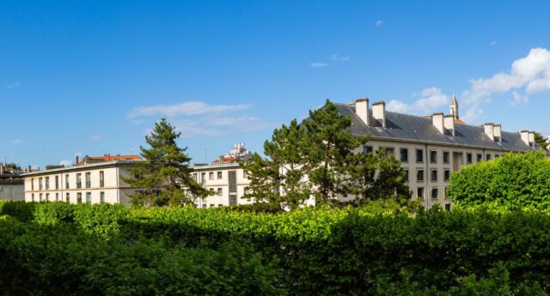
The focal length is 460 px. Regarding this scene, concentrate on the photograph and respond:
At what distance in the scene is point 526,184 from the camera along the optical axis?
107ft

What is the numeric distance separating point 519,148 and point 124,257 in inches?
3255

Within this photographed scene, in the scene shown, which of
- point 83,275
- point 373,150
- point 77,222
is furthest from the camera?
point 373,150

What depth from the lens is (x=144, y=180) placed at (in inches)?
2060

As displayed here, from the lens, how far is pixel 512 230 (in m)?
11.6

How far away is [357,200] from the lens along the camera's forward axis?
34.6 m

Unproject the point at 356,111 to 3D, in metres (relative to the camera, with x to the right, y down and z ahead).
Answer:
(9.04, -4.02, 51.28)

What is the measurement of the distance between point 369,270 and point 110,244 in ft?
24.7

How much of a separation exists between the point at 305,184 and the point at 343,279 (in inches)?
808

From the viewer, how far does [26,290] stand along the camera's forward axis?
9977 millimetres

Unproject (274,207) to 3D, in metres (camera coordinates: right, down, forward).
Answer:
(-0.03, 4.33, 33.62)

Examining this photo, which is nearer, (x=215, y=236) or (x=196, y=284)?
(x=196, y=284)

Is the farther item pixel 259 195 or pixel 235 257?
pixel 259 195

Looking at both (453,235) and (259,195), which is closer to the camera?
(453,235)

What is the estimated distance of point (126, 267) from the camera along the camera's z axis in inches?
288

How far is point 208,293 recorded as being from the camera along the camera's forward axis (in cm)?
619

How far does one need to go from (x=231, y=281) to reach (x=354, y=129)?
141 feet

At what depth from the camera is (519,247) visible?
11477 mm

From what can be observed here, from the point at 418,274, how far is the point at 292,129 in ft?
80.3

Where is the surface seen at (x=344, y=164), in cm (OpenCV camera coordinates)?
(524, 124, 3488)

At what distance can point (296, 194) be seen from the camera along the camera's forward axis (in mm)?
32719

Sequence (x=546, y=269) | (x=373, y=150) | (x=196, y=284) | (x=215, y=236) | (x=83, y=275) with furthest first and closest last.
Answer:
(x=373, y=150) → (x=215, y=236) → (x=546, y=269) → (x=83, y=275) → (x=196, y=284)

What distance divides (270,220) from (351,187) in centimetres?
1826
